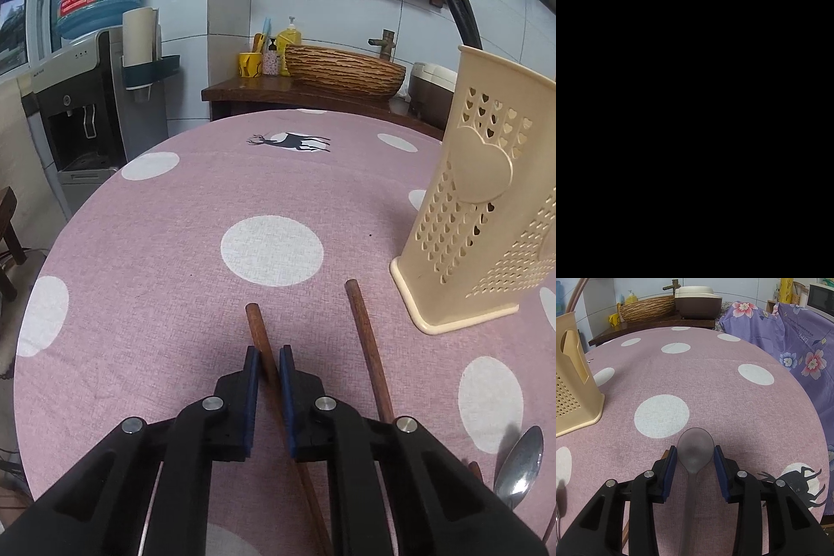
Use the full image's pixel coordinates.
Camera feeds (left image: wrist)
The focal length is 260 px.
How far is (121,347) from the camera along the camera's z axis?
0.409 ft

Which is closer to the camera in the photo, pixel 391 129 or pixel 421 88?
pixel 391 129

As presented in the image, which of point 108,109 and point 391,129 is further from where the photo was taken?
point 108,109

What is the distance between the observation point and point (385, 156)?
12.24 inches

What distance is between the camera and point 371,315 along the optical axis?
150 mm

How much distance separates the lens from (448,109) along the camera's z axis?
0.47m

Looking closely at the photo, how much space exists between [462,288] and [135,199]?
263 mm

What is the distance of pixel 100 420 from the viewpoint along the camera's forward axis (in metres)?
0.10

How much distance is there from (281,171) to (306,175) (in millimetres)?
26

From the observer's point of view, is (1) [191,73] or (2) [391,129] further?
(1) [191,73]

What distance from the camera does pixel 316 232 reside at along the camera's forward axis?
0.19 metres

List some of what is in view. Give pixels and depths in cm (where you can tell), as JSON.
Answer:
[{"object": "metal spoon", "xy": [521, 466]}, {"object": "brown wooden chopstick", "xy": [257, 325], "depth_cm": 13.8}, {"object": "beige perforated utensil holder", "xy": [496, 205]}, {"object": "pink polka-dot tablecloth", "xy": [166, 266], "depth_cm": 16.4}]

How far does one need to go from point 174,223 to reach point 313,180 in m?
0.14

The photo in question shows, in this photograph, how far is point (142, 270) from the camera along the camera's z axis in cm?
16.0

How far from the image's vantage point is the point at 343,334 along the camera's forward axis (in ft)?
0.46

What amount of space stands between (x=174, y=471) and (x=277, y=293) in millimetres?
119

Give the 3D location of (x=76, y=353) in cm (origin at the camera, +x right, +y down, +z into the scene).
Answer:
(-11.9, 4.4, 11.7)

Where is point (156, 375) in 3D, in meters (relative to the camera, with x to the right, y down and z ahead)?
(-0.062, 0.050, 0.118)
